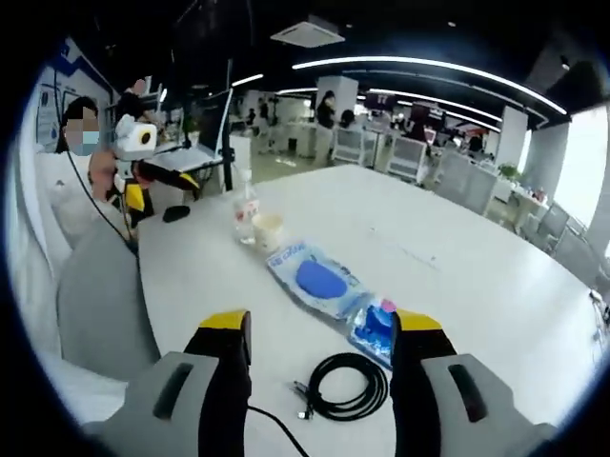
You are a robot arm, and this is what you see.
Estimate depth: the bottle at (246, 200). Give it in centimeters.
42
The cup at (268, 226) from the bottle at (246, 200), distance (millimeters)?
74
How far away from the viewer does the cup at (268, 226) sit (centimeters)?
42
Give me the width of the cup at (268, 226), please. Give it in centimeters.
6
